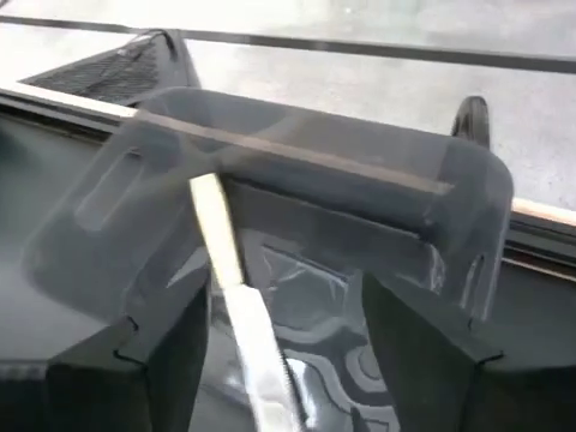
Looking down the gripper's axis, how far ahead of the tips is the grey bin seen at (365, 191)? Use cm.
13.6 centimeters.
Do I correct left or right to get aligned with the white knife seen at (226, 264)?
Left.
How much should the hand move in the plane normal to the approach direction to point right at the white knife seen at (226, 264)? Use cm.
Left by 2.6 centimeters, down by 5.3 centimeters.
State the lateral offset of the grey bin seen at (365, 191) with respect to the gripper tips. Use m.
Right by 0.060 meters.
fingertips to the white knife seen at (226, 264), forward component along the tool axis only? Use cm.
11.5 centimeters.
